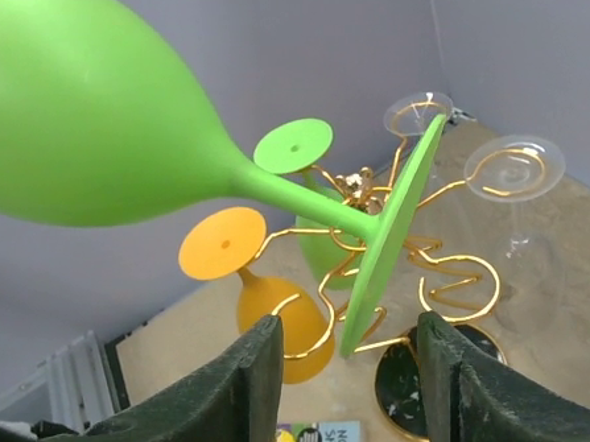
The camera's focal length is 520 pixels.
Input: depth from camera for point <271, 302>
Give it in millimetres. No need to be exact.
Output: 450 millimeters
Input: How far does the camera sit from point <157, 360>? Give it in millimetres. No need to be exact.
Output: 788 millimeters
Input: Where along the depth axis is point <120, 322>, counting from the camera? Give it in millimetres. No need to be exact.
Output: 880 millimeters
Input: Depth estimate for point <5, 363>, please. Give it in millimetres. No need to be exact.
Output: 831 millimeters
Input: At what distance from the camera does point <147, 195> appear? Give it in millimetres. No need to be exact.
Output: 163 millimeters
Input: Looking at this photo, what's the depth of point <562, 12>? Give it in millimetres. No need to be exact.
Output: 598 millimeters
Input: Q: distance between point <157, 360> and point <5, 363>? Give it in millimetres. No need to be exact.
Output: 244 millimeters
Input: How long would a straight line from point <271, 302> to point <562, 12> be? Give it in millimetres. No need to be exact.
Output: 487 millimeters
